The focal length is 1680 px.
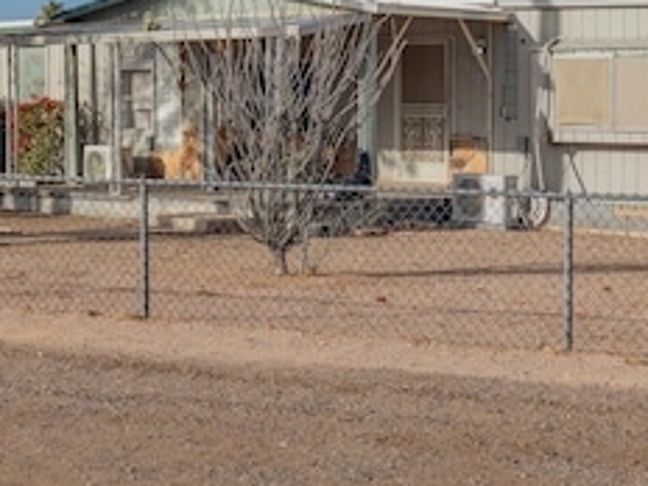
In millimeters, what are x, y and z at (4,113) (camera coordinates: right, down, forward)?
(-5246, -2141, 27874)

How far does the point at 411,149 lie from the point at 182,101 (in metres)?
3.21

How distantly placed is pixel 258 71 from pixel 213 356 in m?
5.80

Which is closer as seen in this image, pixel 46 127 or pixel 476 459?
pixel 476 459

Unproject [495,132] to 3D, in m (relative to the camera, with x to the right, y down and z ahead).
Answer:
(2.18, -1.40, 21.25)

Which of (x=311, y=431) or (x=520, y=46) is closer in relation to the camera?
(x=311, y=431)

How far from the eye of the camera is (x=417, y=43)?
2215 cm

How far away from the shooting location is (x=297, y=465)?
784 cm

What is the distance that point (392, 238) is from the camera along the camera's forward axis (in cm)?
1931

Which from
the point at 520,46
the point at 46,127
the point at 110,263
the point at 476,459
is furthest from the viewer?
the point at 46,127

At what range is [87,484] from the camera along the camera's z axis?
7527 millimetres

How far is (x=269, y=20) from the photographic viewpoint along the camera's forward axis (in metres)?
19.1

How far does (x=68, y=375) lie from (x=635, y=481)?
3996 mm

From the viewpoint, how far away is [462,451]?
8.09 m

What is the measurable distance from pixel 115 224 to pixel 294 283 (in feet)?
22.9

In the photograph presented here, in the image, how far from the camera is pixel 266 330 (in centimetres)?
1176

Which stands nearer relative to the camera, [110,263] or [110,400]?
[110,400]

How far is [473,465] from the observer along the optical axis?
7.81m

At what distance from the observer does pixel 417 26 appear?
21.6 metres

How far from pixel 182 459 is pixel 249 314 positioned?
4752 millimetres

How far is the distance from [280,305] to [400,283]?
1.95 metres

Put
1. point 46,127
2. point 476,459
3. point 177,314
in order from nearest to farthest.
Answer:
1. point 476,459
2. point 177,314
3. point 46,127

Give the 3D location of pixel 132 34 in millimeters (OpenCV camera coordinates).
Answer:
(-2489, -2711, 21951)
